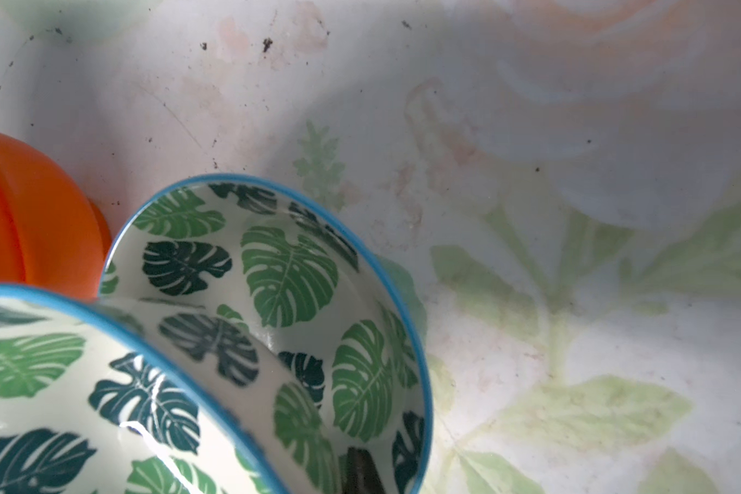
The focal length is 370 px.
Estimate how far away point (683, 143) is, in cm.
11.2
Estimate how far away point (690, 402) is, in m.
0.12
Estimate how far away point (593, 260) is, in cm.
12.5
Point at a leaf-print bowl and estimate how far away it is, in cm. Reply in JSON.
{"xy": [230, 245], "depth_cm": 14.4}
